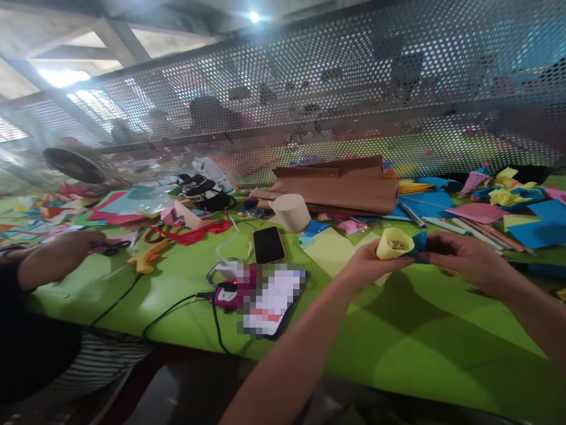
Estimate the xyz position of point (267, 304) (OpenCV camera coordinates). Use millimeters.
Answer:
(-27, 232, 367)

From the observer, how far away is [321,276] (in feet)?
1.25

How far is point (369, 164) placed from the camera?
1.833 feet

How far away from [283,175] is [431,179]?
19.61 inches

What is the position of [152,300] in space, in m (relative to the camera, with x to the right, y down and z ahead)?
(-0.277, 0.256, 0.470)

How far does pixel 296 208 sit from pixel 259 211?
21.0 cm

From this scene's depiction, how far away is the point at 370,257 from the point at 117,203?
108.0 cm

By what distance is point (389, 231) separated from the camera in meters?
0.26

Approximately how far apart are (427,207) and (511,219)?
17.1 cm

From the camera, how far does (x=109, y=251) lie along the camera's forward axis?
721mm

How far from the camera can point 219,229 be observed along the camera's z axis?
0.64m

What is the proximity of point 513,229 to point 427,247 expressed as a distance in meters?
0.27

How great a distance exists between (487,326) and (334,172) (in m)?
0.57

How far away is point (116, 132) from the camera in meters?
4.20

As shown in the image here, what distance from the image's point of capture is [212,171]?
747 millimetres

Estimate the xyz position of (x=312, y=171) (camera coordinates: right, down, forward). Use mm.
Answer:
(104, -191, 643)

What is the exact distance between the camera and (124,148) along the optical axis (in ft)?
2.78

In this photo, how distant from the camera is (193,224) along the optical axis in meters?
0.66
